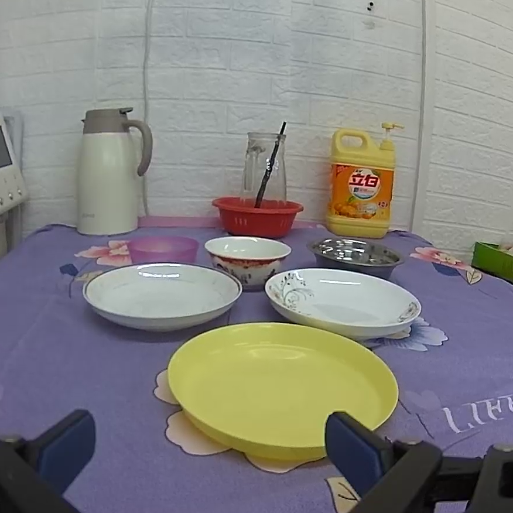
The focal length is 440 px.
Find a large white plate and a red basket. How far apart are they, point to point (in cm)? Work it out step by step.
Large white plate: pixel (359, 306), depth: about 51.4 cm
Red basket: pixel (271, 222), depth: about 81.6 cm
Offset across the image: about 17.8 cm
Depth offset = 81.6 - 51.4 = 30.2 cm
Total distance = sqrt(offset across the image^2 + depth offset^2) = sqrt(17.8^2 + 30.2^2) = 35.1 cm
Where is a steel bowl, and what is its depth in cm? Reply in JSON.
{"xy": [327, 259], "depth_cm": 57.1}
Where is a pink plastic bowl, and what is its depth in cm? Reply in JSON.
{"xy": [180, 250], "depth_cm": 59.5}
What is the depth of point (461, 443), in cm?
28.0
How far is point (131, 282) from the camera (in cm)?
53.6
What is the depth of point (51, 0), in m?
0.75
